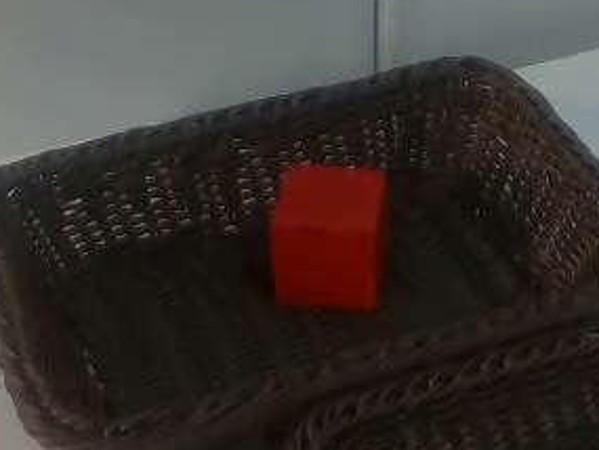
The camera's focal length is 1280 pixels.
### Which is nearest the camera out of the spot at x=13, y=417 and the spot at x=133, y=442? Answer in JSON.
{"answer": "spot at x=133, y=442"}

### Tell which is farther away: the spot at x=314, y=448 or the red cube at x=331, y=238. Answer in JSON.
{"answer": "red cube at x=331, y=238"}

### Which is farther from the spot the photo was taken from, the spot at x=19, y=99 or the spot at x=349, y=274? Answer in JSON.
{"answer": "spot at x=19, y=99"}

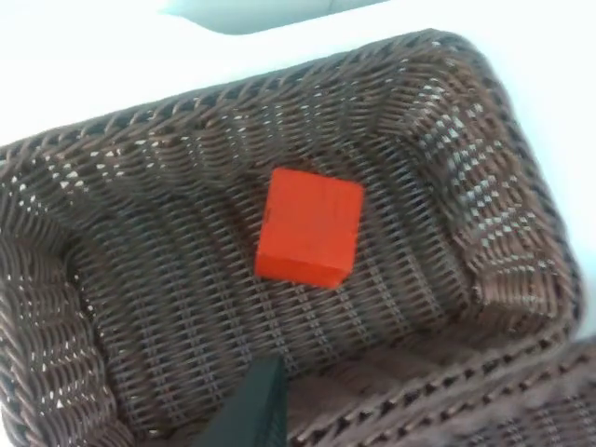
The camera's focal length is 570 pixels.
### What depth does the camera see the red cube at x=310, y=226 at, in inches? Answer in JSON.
{"answer_in": 11.5}

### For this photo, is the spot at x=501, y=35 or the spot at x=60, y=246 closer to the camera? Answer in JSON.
{"answer": "spot at x=60, y=246"}

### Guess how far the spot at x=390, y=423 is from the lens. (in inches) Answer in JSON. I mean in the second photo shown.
{"answer_in": 11.0}

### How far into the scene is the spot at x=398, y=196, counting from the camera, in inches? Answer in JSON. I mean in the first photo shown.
{"answer_in": 26.7}

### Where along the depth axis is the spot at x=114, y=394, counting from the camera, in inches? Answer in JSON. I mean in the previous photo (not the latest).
{"answer_in": 22.9}

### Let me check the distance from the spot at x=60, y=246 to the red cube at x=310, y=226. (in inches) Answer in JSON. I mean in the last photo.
{"answer_in": 5.5}

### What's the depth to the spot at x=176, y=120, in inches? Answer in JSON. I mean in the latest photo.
{"answer_in": 11.5}

